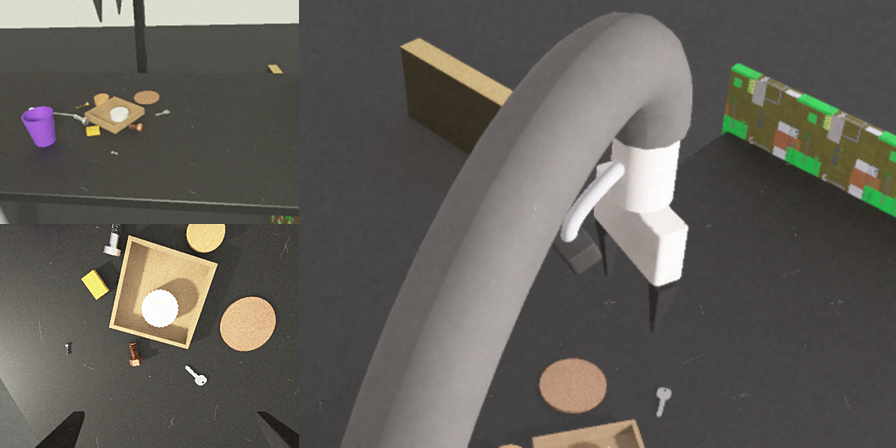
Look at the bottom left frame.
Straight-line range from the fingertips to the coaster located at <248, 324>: 13 in.
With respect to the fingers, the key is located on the right.
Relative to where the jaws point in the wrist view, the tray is 2 in up.
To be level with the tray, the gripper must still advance 12 in.
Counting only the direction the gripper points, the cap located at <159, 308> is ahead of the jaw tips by 11 in.
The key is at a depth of 17 in.
